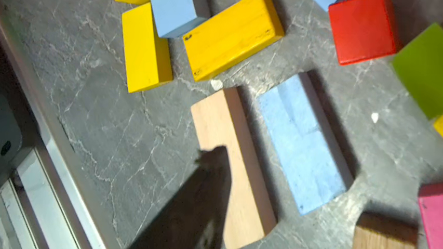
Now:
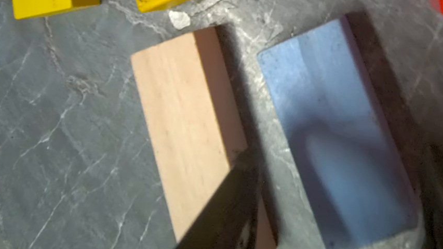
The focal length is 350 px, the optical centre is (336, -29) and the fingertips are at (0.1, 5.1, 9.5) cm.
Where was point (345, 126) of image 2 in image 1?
[305, 136]
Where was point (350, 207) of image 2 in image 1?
[310, 184]
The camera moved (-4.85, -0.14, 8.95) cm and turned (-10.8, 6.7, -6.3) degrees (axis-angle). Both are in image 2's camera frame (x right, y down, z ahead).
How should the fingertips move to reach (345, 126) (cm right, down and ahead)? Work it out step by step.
In image 1: (305, 136)
Lens distortion: small
Corrected for the turn = (305, 136) rotated by (10.8, -6.7, 6.3) degrees = (253, 57)
Shift in x = 253 - 345 = -92 px
Pixels from centre = 253 - 336 = -83 px
Depth = (focal length * move right - pixels from centre * move ahead) / shift = (350 * (-4.85) - (-83) * 8.95) / (-92) = (-1697.5 - (-742.85)) / (-92) = -954.65 / (-92) = 10.4 cm
Right of the camera ≈ 0.3 cm
Down from the camera ≈ 4.3 cm
From the fingertips = (right, down, depth) - fingertips = (0.3, 4.3, 10.4) - (0.1, 5.1, 9.5) = (0.2, -0.8, 0.9) cm
Would the fingertips close on that exact spot? maybe
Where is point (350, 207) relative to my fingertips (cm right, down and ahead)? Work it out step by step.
In image 1: (310, 184)
Lens distortion: small
Corrected for the turn = (310, 184) rotated by (10.8, -6.7, 6.3) degrees = (254, 99)
Shift in y = 99 - 207 = -108 px
Pixels from centre = 99 - (-29) = 128 px
Depth = (focal length * move down - pixels from centre * move ahead) / shift = (350 * (-0.14) - 128 * 8.95) / (-108) = (-49 - 1145.6) / (-108) = -1194.6 / (-108) = 11.1 cm
Right of the camera ≈ 0.4 cm
Down from the camera ≈ 7.0 cm
From the fingertips = (right, down, depth) - fingertips = (0.4, 7.0, 11.1) - (0.1, 5.1, 9.5) = (0.3, 1.9, 1.6) cm
Would the fingertips close on that exact spot? no
